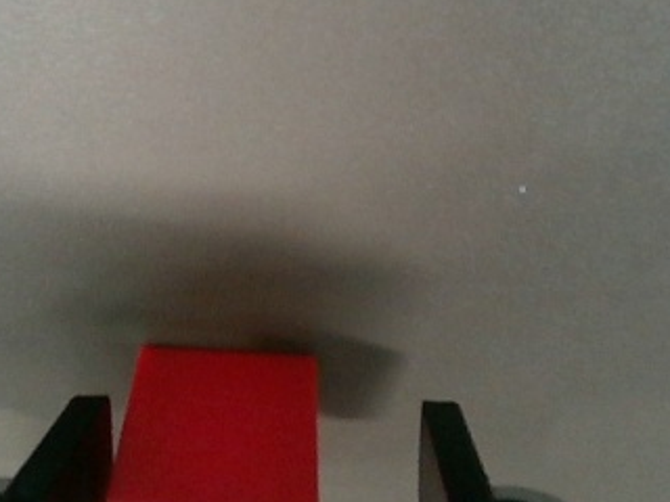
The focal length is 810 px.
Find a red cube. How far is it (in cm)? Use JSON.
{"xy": [212, 496], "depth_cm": 12.8}
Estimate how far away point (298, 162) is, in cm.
12.7
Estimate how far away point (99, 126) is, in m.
0.12
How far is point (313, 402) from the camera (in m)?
0.15
